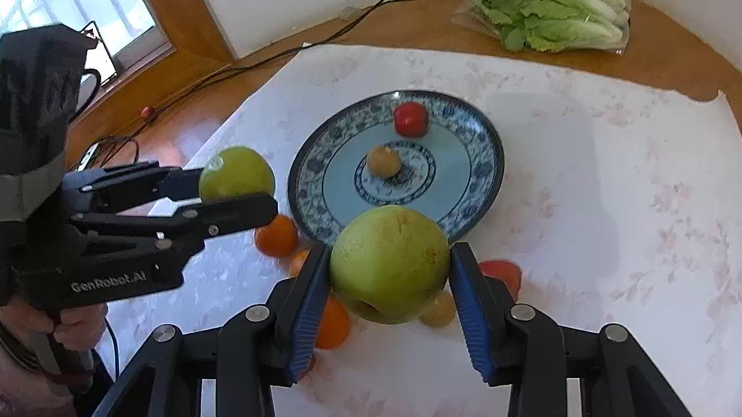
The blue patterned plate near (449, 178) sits 248 mm from the camera.
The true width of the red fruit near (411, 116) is 29 mm.
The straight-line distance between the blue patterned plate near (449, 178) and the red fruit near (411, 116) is 61 mm.
